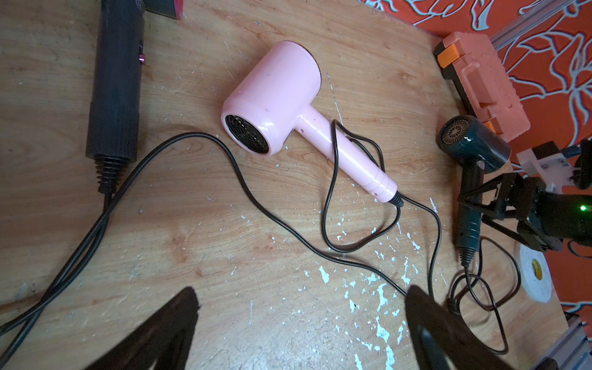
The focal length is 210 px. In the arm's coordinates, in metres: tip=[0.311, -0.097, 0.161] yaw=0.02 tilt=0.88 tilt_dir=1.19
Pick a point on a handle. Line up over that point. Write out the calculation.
Handle: pixel (313, 126)
Where the gripper would land: (242, 271)
Gap right in the picture ~ 0.061 m
Gap up in the picture ~ 0.151 m
Picture right, in the arm's axes = (cos(yaw), sin(yaw)) = (cos(0.02), sin(0.02)) = (1.000, 0.020)
Picture up, in the arm's axes = (-sin(yaw), cos(yaw)) = (-0.020, 1.000)
Move = gap right * picture right + gap up * picture up = 0.061 * (1.000, 0.020) + 0.151 * (-0.020, 1.000) = (0.058, 0.152) m
Goal = tip + move = (0.311, -0.097) + (0.058, 0.152) = (0.369, 0.055) m
Distance to move = sqrt(0.058**2 + 0.152**2) = 0.163 m
Lined up before the move (within 0.02 m)? 0.163 >= 0.02, so no
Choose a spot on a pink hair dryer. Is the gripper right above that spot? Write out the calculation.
Pink hair dryer: pixel (268, 108)
Where the gripper would land: (242, 271)
Gap right in the picture ~ 0.000 m
Gap up in the picture ~ 0.141 m
Picture right, in the arm's axes = (cos(yaw), sin(yaw)) = (cos(0.02), sin(0.02)) = (1.000, 0.020)
Picture up, in the arm's axes = (-sin(yaw), cos(yaw)) = (-0.020, 1.000)
Move = gap right * picture right + gap up * picture up = 0.000 * (1.000, 0.020) + 0.141 * (-0.020, 1.000) = (-0.003, 0.141) m
Goal = tip + move = (0.311, -0.097) + (-0.003, 0.141) = (0.308, 0.044) m
Distance to move = sqrt((-0.003)**2 + 0.141**2) = 0.141 m
Lined up (within 0.02 m)? 0.141 >= 0.02, so no
